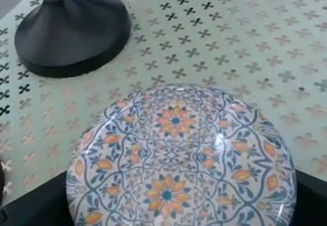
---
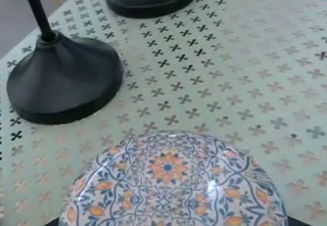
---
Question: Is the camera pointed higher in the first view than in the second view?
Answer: no

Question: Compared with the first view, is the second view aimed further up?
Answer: yes

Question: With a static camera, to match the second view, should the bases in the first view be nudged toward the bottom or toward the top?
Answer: toward the bottom

